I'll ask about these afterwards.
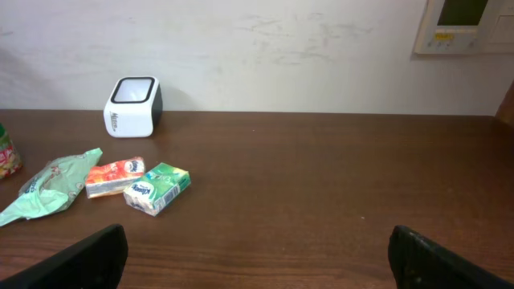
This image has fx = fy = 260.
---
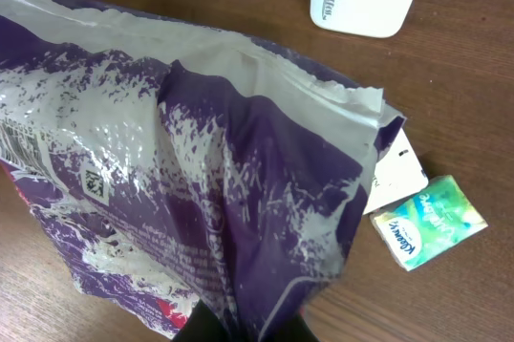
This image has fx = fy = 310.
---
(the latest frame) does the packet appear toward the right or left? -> right
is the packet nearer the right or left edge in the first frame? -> left
